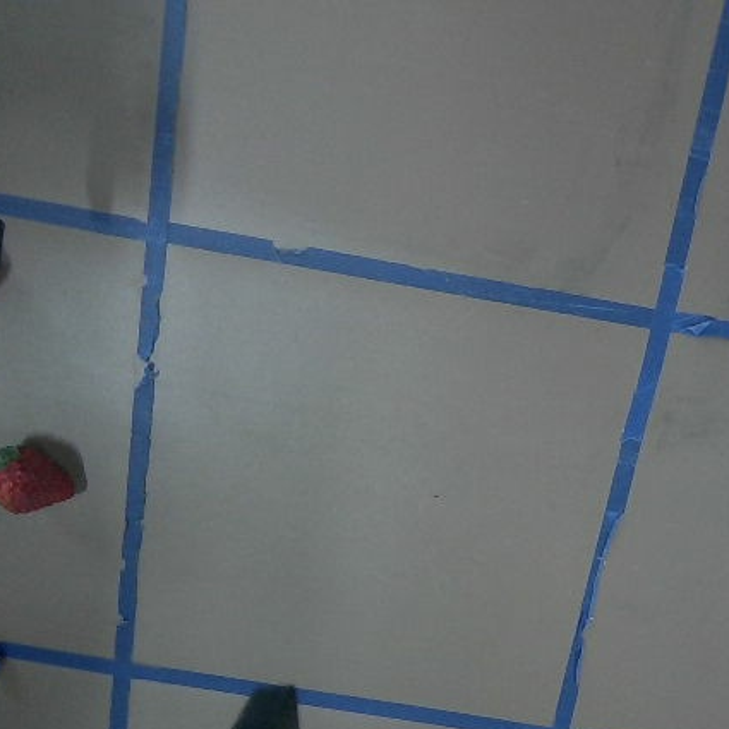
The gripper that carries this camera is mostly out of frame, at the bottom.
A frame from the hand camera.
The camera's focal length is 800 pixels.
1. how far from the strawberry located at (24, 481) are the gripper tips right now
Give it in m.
approx. 0.314m
